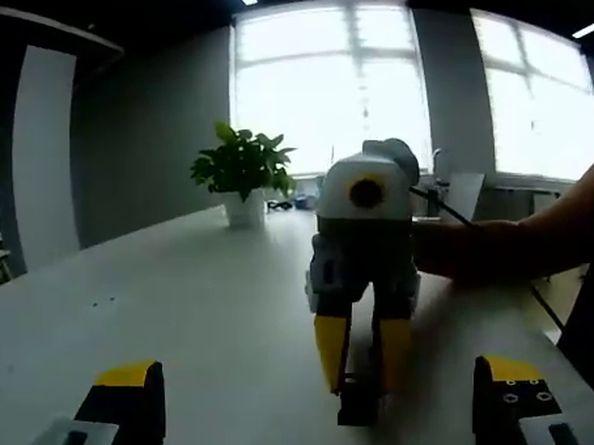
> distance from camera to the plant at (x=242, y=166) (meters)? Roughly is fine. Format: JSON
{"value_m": 0.88}
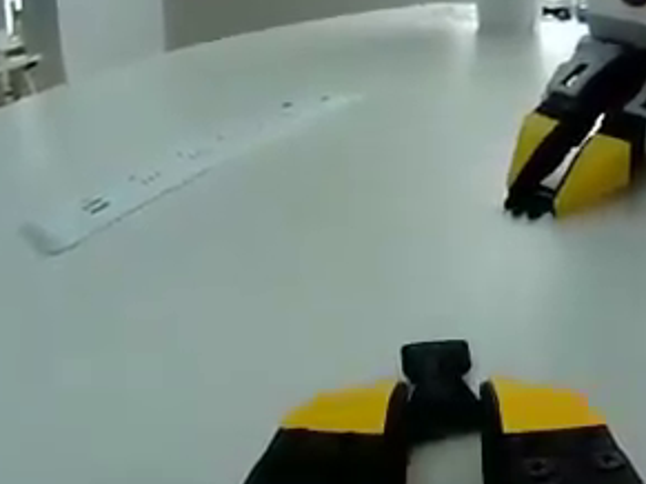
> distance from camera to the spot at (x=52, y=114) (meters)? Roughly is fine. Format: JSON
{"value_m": 0.46}
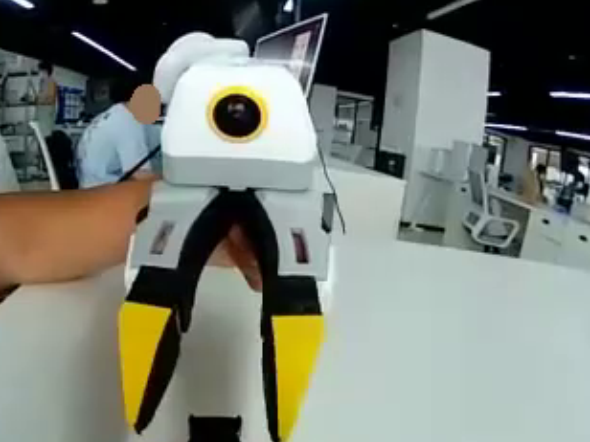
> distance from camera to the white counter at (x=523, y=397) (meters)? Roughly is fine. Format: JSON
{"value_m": 0.25}
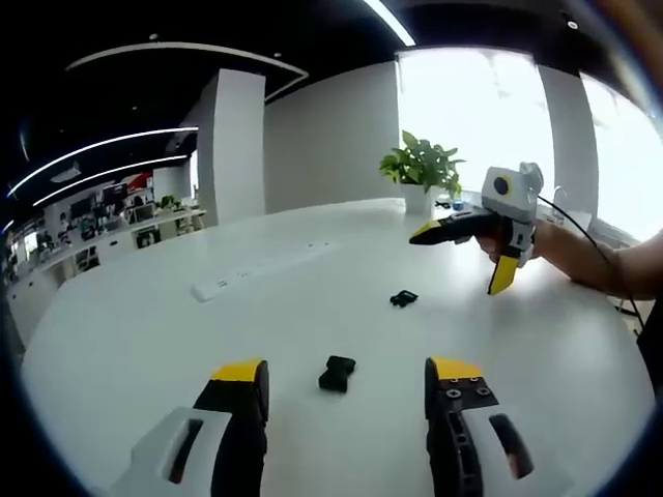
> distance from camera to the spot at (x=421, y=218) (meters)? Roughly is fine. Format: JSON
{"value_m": 0.74}
